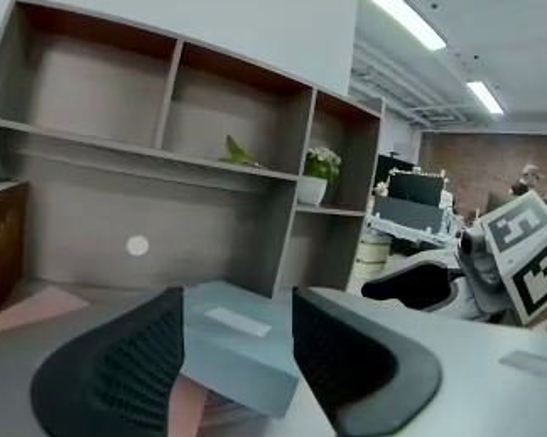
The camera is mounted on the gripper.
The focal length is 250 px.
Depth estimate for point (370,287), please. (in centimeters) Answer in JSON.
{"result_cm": 29.3}
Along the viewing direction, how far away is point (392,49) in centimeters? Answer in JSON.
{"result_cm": 262.9}
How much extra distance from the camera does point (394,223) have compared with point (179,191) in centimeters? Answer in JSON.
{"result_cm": 211.8}
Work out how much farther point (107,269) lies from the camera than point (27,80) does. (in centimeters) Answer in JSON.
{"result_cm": 20.3}
